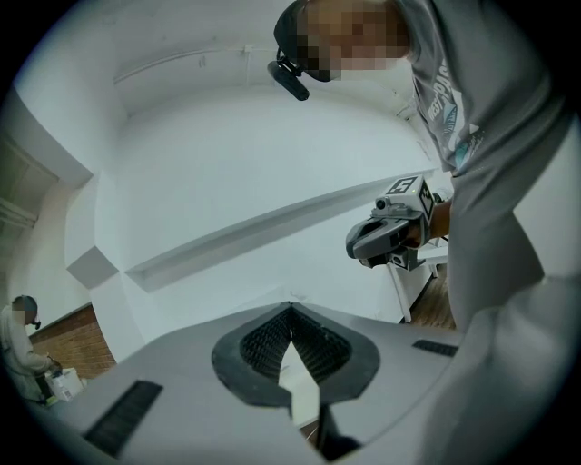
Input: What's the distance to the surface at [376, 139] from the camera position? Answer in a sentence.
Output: The image puts the surface at [376, 139] at a depth of 45.9 inches.
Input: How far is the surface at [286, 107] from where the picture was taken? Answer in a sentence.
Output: The range from the camera to the surface at [286, 107] is 36.2 inches.
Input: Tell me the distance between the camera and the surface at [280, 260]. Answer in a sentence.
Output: The camera is separated from the surface at [280, 260] by 33.2 inches.
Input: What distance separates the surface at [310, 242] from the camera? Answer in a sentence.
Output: Relative to the camera, the surface at [310, 242] sits at a depth of 35.8 inches.
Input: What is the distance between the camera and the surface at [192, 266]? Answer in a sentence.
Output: The estimated depth of the surface at [192, 266] from the camera is 27.6 inches.
